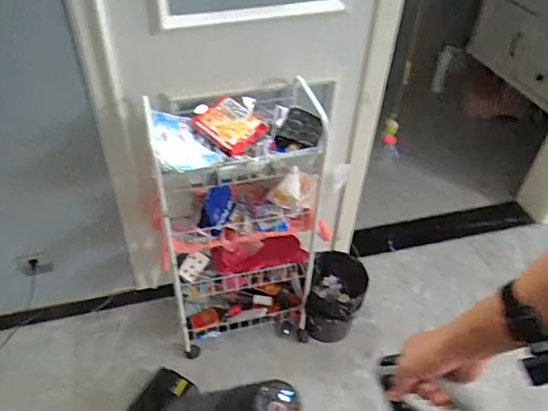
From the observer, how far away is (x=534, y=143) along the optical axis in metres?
2.339

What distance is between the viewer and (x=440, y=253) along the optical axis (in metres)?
2.143

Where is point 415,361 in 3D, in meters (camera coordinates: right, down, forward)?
(0.178, 0.198, 0.636)

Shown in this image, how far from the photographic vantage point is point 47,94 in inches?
49.68

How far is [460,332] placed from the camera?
0.579 m

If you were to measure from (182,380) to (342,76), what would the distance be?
1091mm

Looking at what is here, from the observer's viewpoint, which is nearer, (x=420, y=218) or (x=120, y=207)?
(x=120, y=207)

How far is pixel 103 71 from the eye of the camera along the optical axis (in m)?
1.245

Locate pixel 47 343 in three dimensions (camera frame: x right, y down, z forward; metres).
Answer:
(-0.825, 0.506, 1.731)

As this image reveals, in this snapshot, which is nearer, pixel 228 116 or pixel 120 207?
pixel 228 116

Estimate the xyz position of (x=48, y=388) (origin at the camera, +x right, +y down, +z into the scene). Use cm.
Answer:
(-77.5, 62.9, 163.1)

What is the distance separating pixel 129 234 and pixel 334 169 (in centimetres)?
75.2

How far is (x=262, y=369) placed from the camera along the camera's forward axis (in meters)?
1.733

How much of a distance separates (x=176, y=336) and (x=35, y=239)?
61.8 cm

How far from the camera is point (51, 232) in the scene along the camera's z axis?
1.565 m

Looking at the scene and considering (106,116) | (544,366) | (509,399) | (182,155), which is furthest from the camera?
(509,399)

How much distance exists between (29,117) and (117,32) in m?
0.353

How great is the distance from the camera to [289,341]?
1.753 m

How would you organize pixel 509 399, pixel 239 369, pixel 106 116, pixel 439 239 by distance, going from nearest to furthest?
pixel 106 116
pixel 509 399
pixel 239 369
pixel 439 239

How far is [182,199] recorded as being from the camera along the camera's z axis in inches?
52.15

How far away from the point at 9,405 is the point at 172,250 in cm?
83.4

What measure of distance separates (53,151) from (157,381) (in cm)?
79.6
